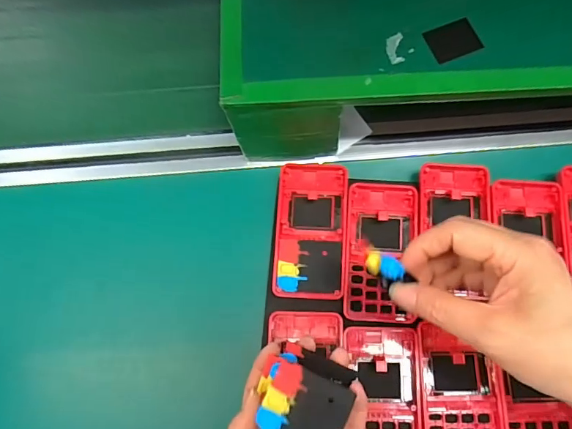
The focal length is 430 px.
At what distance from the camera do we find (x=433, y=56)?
33.0 centimetres

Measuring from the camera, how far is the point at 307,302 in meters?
0.364

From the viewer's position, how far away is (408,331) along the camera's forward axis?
349mm

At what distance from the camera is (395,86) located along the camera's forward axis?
32.5 centimetres

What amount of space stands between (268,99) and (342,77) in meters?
0.059

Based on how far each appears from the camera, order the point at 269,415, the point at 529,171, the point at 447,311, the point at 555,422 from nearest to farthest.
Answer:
1. the point at 447,311
2. the point at 269,415
3. the point at 555,422
4. the point at 529,171

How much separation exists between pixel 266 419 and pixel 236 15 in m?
0.305

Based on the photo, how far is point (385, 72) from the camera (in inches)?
12.90

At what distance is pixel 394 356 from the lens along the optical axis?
0.348m

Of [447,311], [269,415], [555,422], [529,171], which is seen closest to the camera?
[447,311]

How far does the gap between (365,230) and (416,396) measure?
14.9 cm

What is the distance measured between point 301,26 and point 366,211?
0.165 meters

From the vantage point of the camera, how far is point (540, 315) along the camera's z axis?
212 millimetres

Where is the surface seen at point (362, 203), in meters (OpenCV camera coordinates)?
(0.071, -0.010, 0.392)

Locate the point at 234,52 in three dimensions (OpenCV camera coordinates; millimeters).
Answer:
(-39, -126, 342)

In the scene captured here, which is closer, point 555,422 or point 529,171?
point 555,422

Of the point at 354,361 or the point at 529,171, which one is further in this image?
the point at 529,171

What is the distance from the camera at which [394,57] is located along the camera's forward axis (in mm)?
331

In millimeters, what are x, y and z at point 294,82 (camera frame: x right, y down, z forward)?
(7, -101, 332)

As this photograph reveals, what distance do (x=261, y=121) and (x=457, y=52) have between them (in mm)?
164

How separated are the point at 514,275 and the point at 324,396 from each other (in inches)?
5.45

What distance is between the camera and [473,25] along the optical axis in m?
0.335
